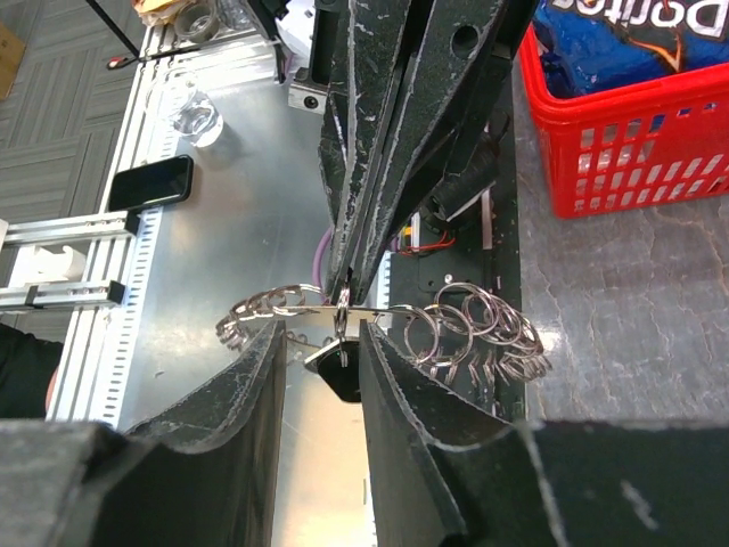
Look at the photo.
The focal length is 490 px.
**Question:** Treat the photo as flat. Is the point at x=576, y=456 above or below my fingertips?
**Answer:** below

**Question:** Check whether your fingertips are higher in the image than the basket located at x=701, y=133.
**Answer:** nope

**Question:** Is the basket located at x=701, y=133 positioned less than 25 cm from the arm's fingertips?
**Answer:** nope

